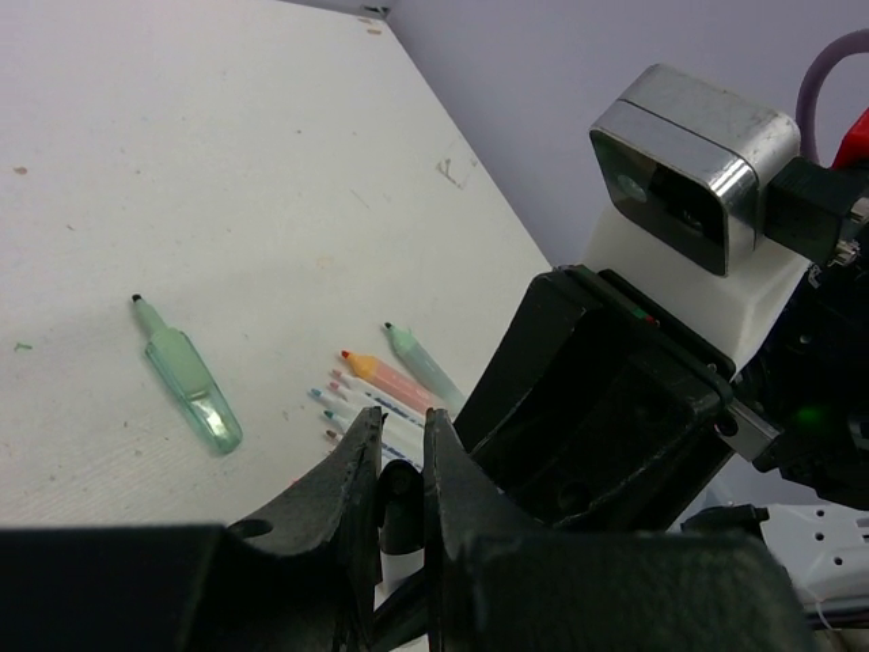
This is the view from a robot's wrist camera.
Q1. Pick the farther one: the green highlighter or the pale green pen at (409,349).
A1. the pale green pen

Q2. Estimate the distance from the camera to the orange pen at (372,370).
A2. roughly 43.0cm

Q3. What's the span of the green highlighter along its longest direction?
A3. roughly 11.9cm

